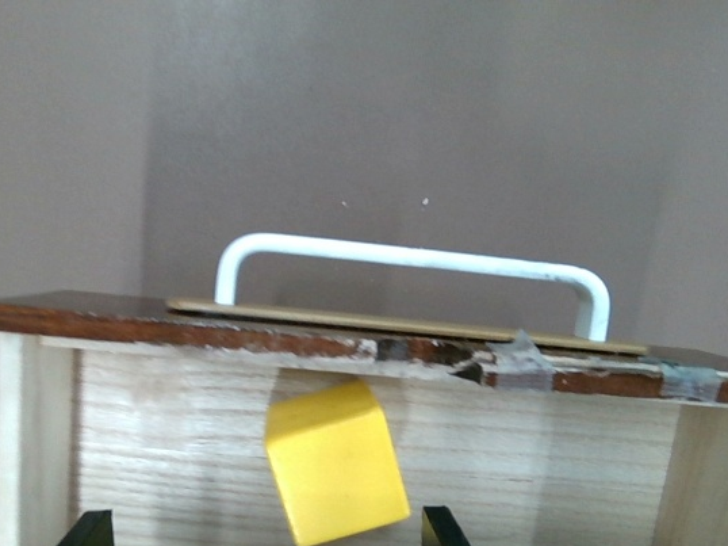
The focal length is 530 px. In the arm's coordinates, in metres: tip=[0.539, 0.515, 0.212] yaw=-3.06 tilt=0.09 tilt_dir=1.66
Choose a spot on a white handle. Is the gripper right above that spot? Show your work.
White handle: pixel (407, 258)
Spot straight below the gripper: (273, 459)
Error right in the picture ≈ 0.055 m
Error up in the picture ≈ 0.076 m
Picture right, in the arm's axes = (cos(yaw), sin(yaw)) = (cos(-3.06), sin(-3.06)) = (-0.997, -0.082)
Picture up, in the arm's axes = (-sin(yaw), cos(yaw)) = (0.082, -0.997)
Move = error right × picture right + error up × picture up = 0.055 × (-0.997, -0.082) + 0.076 × (0.082, -0.997) = (-0.049, -0.080) m
Target = tip + move = (0.539, 0.515) + (-0.049, -0.080) = (0.490, 0.435) m
Length of the move = √((-0.049)² + (-0.080)²) = 0.094 m
Lined up (within 0.02 m)? 0.094 ≥ 0.02, so no
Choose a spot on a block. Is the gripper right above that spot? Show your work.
Block: pixel (337, 465)
Spot straight below the gripper: (273, 459)
Error right in the picture ≈ 0.026 m
Error up in the picture ≈ -0.003 m
Picture right, in the arm's axes = (cos(yaw), sin(yaw)) = (cos(-3.06), sin(-3.06)) = (-0.997, -0.082)
Picture up, in the arm's axes = (-sin(yaw), cos(yaw)) = (0.082, -0.997)
Move = error right × picture right + error up × picture up = 0.026 × (-0.997, -0.082) + (-0.003) × (0.082, -0.997) = (-0.026, 0.001) m
Target = tip + move = (0.539, 0.515) + (-0.026, 0.001) = (0.513, 0.516) m
Length of the move = √((-0.026)² + 0.001²) = 0.026 m
Lined up (within 0.02 m)? 0.026 ≥ 0.02, so no
